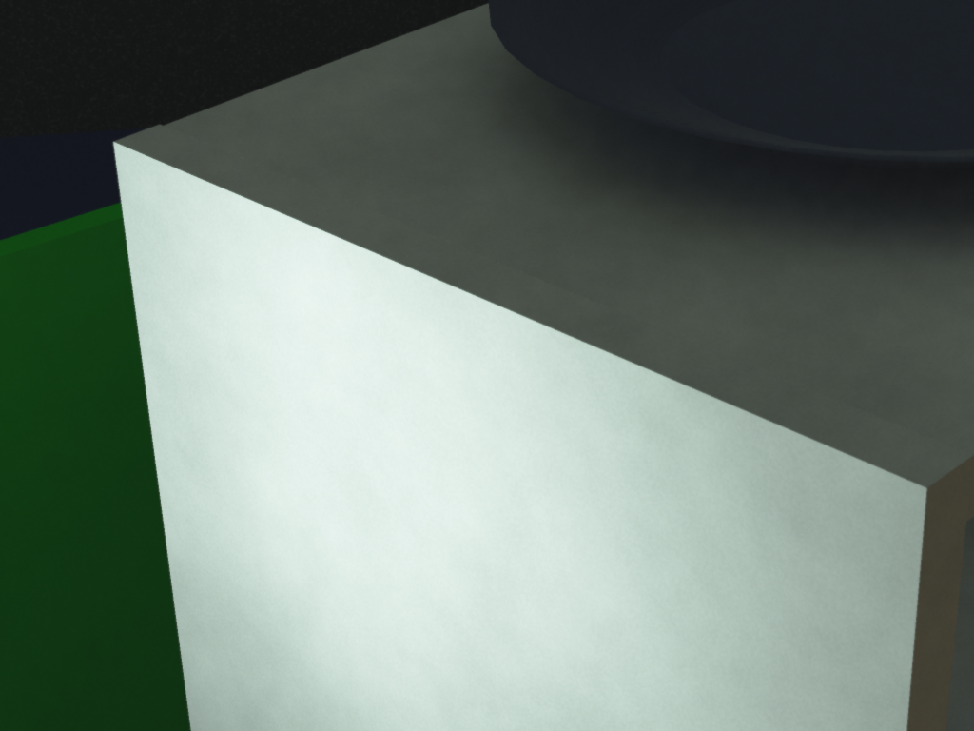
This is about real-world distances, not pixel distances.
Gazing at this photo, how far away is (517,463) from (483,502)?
2.1 cm

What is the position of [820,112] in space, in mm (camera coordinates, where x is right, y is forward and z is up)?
(92, 569, 69)

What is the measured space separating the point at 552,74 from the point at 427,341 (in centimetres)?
8.9

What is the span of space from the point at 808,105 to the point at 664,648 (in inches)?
6.70

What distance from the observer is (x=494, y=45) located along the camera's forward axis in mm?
635

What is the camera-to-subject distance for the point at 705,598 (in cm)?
47.1

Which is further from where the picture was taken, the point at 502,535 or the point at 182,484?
the point at 182,484

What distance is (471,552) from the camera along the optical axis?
52.9 cm

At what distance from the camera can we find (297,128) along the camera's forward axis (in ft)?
1.912

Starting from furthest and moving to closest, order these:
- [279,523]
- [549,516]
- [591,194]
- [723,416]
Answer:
[279,523], [591,194], [549,516], [723,416]

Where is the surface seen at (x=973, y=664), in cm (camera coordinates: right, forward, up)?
(14.3, 61.0, -8.8)

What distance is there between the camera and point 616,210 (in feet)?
1.733

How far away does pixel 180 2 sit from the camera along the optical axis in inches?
134.39

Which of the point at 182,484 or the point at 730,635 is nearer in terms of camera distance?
the point at 730,635

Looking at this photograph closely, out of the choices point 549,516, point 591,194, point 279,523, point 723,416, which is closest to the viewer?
point 723,416

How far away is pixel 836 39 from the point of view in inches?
24.32

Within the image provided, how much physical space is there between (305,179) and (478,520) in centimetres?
10.4

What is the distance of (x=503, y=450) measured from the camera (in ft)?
1.652

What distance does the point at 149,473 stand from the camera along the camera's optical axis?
1.332m

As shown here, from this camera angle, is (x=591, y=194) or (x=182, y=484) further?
(x=182, y=484)

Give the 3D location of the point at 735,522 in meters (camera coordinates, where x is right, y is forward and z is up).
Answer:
(0.054, 0.454, -0.034)

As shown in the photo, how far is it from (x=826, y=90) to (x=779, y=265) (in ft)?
0.337
